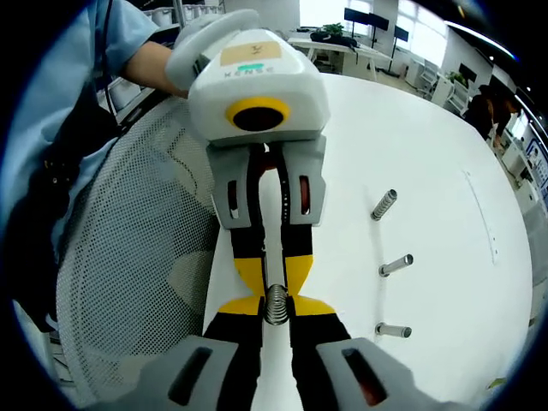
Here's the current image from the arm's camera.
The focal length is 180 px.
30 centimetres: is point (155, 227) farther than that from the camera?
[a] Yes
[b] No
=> b
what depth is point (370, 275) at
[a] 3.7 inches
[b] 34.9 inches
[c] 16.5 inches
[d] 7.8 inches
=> d
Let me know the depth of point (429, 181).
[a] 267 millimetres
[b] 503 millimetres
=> a
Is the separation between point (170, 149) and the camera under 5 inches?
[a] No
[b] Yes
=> a
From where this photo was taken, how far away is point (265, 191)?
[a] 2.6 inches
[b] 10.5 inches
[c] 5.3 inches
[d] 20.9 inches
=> b
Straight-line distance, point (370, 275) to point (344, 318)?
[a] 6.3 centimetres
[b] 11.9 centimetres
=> a
